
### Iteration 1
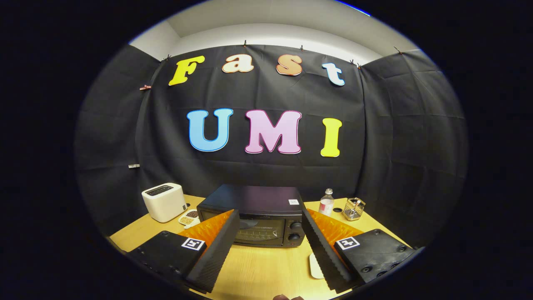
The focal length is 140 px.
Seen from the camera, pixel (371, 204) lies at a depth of 85.0 cm.
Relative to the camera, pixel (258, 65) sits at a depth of 81.7 cm.
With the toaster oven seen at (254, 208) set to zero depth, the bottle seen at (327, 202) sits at 15.5 cm.
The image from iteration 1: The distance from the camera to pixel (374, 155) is 88.8 cm.

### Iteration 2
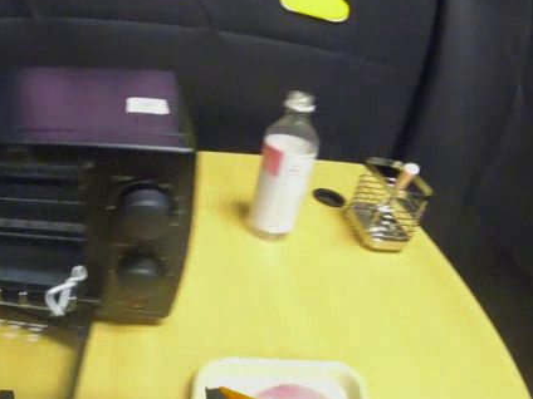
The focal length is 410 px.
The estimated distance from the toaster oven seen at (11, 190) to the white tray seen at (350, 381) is 39.3 cm.
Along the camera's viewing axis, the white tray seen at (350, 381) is 33.5 cm out.
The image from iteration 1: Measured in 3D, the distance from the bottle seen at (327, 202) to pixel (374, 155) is 76.1 cm.
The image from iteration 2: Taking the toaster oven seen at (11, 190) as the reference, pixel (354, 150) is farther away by 69.0 cm.
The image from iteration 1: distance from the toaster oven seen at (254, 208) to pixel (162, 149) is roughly 90.1 cm
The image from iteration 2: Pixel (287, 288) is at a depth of 43.4 cm.
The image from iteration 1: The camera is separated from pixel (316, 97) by 89.1 cm.
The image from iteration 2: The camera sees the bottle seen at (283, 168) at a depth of 49.2 cm.
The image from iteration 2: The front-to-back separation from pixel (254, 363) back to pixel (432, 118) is 69.2 cm.
